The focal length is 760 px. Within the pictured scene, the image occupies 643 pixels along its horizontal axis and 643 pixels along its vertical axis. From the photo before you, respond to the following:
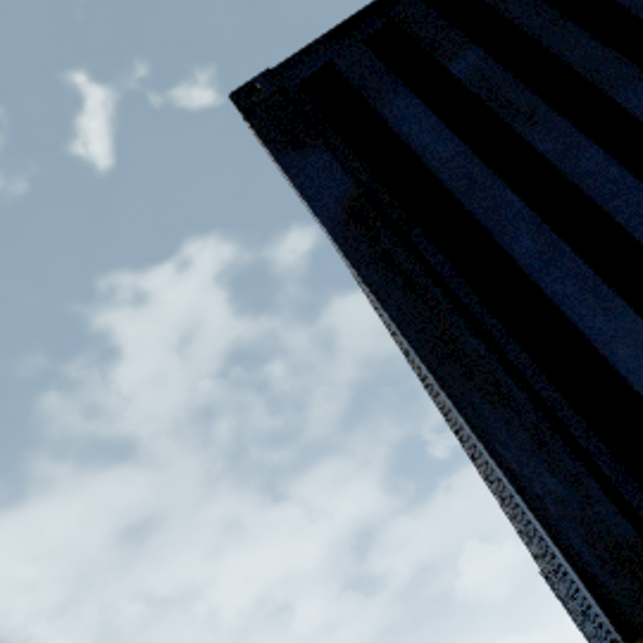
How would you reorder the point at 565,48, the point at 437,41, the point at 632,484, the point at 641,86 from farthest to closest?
the point at 437,41, the point at 565,48, the point at 641,86, the point at 632,484

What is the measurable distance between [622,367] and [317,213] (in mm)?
1338

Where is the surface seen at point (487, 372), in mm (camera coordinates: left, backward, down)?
(-555, -2517, 165)

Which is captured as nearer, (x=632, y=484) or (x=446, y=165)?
(x=632, y=484)

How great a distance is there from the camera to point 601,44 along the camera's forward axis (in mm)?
2990

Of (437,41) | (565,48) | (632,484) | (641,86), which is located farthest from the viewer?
(437,41)

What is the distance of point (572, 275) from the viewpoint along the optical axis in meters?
2.58

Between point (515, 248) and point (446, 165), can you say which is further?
point (446, 165)

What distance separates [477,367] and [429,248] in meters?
0.54

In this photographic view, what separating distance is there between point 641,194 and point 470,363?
87cm

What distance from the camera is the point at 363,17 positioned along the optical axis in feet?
11.8

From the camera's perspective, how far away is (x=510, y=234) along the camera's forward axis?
8.99 feet

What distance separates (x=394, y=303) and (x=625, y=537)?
108cm

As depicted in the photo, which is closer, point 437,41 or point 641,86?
point 641,86

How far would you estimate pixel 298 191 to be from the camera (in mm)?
3188

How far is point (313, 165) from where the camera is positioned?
3.23m

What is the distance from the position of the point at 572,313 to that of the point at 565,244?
28cm

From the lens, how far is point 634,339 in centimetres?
240

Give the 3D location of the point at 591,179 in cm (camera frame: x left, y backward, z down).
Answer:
(-100, -272, -52)

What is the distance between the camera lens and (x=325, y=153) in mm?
3236

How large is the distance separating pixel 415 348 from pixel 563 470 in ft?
2.09

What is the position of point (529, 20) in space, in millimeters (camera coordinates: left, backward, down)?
(-923, -3192, -1321)

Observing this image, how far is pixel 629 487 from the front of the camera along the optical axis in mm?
2219
